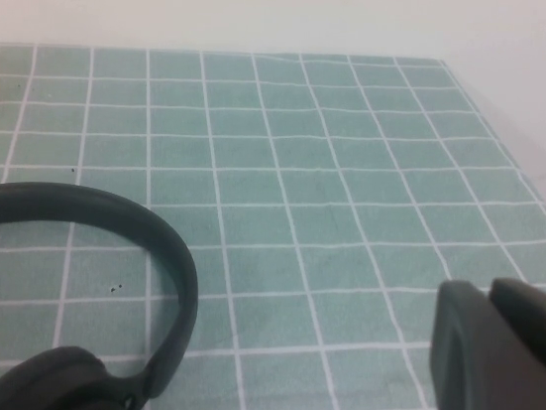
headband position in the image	(92, 206)
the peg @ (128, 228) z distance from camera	No peg in this image
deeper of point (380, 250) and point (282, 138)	Point (282, 138)
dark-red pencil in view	No
